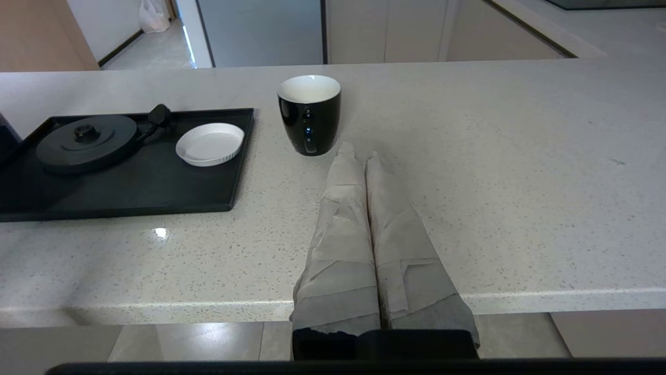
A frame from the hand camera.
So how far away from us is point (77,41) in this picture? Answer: about 234.4 cm
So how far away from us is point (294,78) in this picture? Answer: about 49.2 cm
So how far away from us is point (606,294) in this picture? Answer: about 34.4 cm
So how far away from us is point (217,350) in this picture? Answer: about 102.8 cm
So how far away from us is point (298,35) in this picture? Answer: about 159.1 cm
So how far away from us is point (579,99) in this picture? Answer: about 61.7 cm
